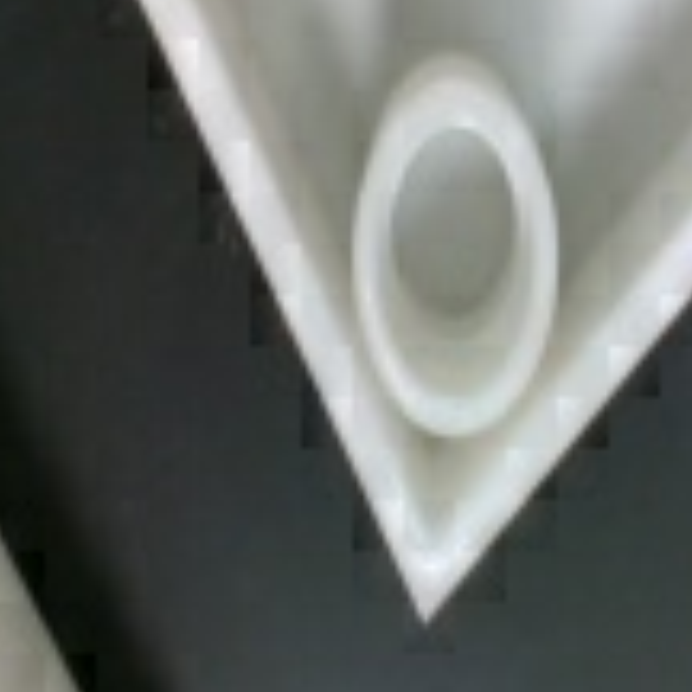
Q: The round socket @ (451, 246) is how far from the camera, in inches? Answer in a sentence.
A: Along the camera's viewing axis, the round socket @ (451, 246) is 7.3 inches out.
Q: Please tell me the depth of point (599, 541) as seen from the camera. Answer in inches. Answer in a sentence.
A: The range from the camera to point (599, 541) is 7.5 inches.
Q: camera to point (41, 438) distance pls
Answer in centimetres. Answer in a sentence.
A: Point (41, 438) sits 20.0 centimetres from the camera.
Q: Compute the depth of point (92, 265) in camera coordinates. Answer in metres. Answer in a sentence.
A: The z-distance from the camera to point (92, 265) is 0.195 metres.
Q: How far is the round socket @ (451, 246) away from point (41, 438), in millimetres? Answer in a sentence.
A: Taking depth into account, the round socket @ (451, 246) and point (41, 438) are 80 millimetres apart.
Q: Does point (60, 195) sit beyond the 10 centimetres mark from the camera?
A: yes
